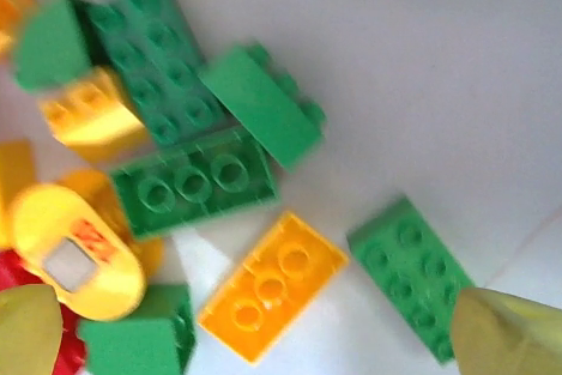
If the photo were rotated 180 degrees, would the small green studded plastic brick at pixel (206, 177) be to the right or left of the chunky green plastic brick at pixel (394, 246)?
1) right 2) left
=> 1)
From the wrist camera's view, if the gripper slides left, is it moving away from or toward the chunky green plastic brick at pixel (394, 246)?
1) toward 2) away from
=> 2)
